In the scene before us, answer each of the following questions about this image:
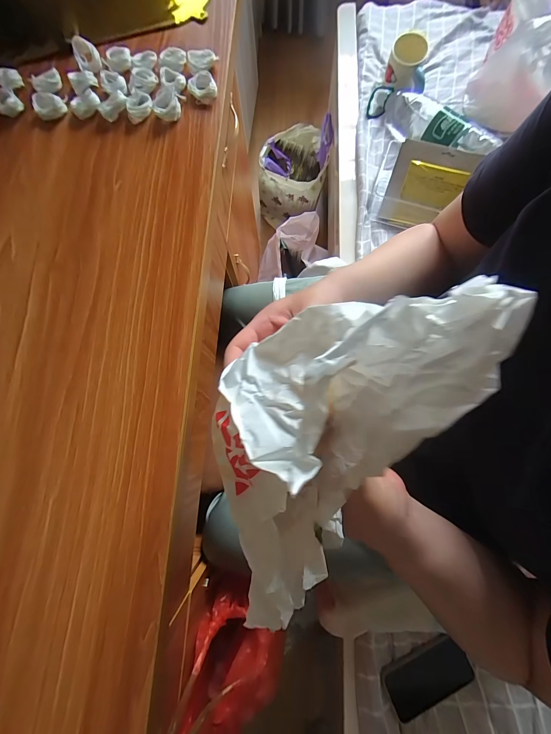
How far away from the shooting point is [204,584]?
440mm

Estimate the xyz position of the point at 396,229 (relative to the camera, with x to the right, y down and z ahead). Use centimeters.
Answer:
(27.7, -31.5, 65.3)

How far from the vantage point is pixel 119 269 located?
273mm

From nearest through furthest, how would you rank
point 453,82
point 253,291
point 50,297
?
1. point 50,297
2. point 253,291
3. point 453,82

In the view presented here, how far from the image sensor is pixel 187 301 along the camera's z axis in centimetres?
26.3

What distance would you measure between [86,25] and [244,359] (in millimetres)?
643

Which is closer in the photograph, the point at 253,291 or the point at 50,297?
the point at 50,297

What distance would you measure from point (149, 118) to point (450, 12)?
3.306 feet

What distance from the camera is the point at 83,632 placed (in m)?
0.212

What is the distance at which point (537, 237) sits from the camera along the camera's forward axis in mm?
208

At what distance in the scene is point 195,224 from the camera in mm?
279

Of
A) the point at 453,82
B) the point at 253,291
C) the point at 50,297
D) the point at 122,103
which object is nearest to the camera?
the point at 50,297

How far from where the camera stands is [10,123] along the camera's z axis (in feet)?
1.028

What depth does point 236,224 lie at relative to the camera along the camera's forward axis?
2.805ft

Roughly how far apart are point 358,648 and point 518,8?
120.8 cm

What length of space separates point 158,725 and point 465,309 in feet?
1.495

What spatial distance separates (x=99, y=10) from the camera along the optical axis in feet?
1.352

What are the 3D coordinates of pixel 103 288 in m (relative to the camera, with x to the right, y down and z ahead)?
(-0.162, -0.074, 0.268)

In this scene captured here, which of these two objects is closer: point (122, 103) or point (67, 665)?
point (67, 665)

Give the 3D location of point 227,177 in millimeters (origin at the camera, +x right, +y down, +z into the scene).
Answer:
(-78, -307, 461)

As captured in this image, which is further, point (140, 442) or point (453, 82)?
point (453, 82)

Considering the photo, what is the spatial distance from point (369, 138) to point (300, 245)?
313 mm

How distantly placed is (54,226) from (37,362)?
0.468ft
